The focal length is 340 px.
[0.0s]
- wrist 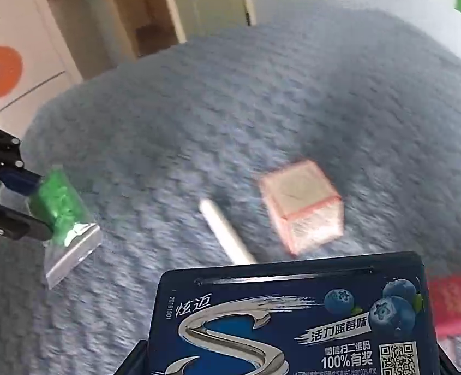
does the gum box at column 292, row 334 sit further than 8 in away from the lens nope
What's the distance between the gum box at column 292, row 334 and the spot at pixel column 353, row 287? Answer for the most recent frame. Close to 0.9 in.
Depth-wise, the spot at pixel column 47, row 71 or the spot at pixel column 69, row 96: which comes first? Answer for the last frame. I'd say the spot at pixel column 69, row 96.
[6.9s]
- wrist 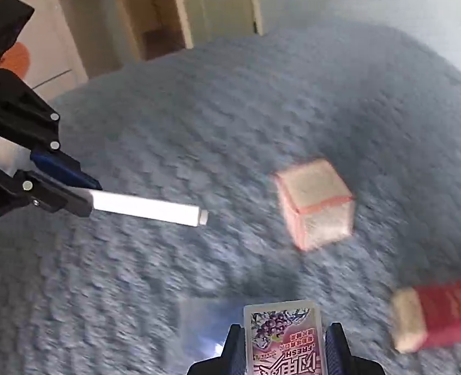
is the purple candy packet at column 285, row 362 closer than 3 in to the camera nope
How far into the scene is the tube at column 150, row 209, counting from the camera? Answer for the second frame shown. Close to 7.8 in.
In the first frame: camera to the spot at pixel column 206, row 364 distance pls The depth is 3.4 in.
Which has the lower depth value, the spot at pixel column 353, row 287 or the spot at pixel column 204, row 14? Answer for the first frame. Closer: the spot at pixel column 353, row 287
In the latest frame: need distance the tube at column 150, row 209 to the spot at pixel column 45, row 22 Close to 69.6 in.
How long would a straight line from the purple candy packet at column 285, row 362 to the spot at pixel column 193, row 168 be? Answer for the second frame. It's about 9.3 in.
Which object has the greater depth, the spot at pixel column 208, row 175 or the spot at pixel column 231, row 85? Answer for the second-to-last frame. The spot at pixel column 231, row 85, it's more distant.
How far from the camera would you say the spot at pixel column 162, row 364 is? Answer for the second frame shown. Looks like 7.5 in.
